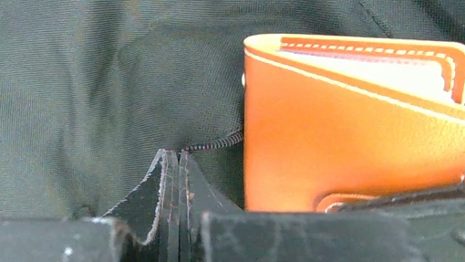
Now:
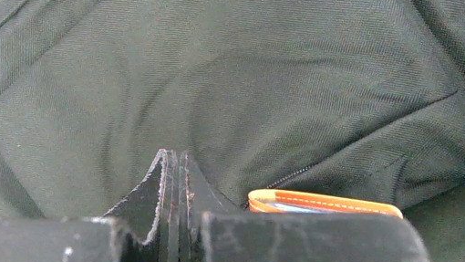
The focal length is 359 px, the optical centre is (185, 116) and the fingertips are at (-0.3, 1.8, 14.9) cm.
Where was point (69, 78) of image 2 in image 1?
[11, 76]
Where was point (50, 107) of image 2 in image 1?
out of view
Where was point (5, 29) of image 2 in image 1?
out of view
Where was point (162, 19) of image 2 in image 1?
[94, 1]
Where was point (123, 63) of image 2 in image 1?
[62, 54]
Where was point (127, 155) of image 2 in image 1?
[82, 150]
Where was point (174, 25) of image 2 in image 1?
[107, 5]
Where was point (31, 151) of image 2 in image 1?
out of view
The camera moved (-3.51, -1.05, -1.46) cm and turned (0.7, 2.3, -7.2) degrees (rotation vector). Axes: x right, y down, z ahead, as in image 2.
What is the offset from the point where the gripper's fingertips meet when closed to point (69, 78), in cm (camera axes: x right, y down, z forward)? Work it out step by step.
Match in image 1: (11, 76)
Lens distortion: small
Without the rotation = (11, 76) rotated by (-0.7, -2.3, 7.2) degrees = (-1, 57)
Disparity in x = -1 − 69 = -70 px
Pixels from centre = -1 − 185 = -186 px
Depth = (focal length × move right − pixels from centre × move ahead) / disparity = (359 × (-3.51) − (-186) × (-1.46)) / (-70) = (-1260.09 − 271.56) / (-70) = -1531.65 / (-70) = 21.9 cm
Right of the camera = (x − centre x) × depth / focal length = (69 − 185) × 21.9 / 359 = -7.1 cm
Down from the camera = (y − centre y) × depth / focal length = (78 − 116) × 21.9 / 359 = -2.3 cm
From the fingertips = (right, down, depth) − fingertips = (-7.1, -2.3, 21.9) − (-0.3, 1.8, 14.9) = (-6.8, -4.1, 7.0) cm
Is that point where the fingertips would close? no
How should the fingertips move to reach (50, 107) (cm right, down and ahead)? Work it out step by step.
Match in image 1: out of view, so can't triangulate
Depth by eye ≈ 21.7 cm
Right of the camera = (x − centre x) × depth / focal length = (50 − 185) × 21.7 / 359 = -8.2 cm
Down from the camera = (y − centre y) × depth / focal length = (107 − 116) × 21.7 / 359 = -0.5 cm
From the fingertips = (right, down, depth) − fingertips = (-8.2, -0.5, 21.7) − (-0.3, 1.8, 14.9) = (-7.9, -2.3, 6.8) cm
Is that point where the fingertips would close? no
